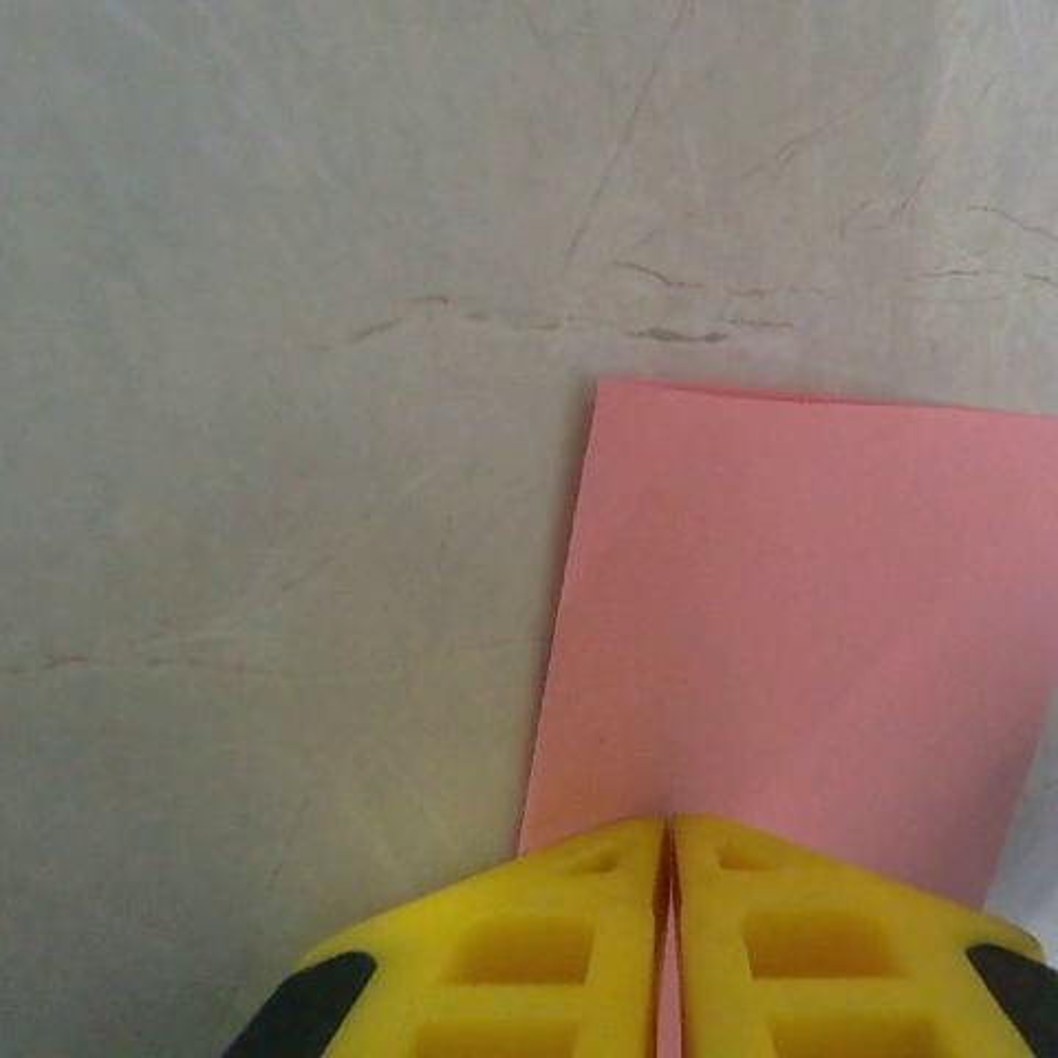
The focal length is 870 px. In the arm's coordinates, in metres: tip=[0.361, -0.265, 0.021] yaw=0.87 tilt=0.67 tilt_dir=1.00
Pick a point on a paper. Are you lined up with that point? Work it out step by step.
Paper: pixel (825, 596)
Spot straight below the gripper: (660, 855)
Error right in the picture ≈ 0.021 m
Error up in the picture ≈ 0.026 m
Picture right, in the arm's axes = (cos(yaw), sin(yaw)) = (cos(0.87), sin(0.87)) = (0.645, 0.764)
Picture up, in the arm's axes = (-sin(yaw), cos(yaw)) = (-0.764, 0.645)
Move = error right · picture right + error up · picture up = 0.021 · (0.645, 0.764) + 0.026 · (-0.764, 0.645) = (-0.006, 0.033) m
Goal = tip + move = (0.361, -0.265) + (-0.006, 0.033) = (0.355, -0.232) m
Distance to move = √((-0.006)² + 0.033²) = 0.034 m
Lined up (within 0.02 m)? 0.034 ≥ 0.02, so no
